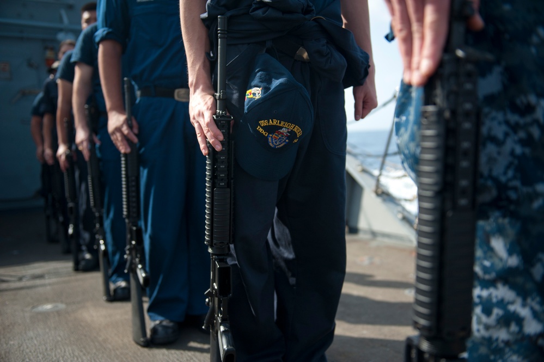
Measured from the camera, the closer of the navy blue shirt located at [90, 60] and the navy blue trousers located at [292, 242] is the navy blue trousers.
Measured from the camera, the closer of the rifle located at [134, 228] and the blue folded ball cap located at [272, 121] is the blue folded ball cap.
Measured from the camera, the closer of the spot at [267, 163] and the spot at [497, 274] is the spot at [497, 274].
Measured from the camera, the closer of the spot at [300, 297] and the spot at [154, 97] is the spot at [300, 297].
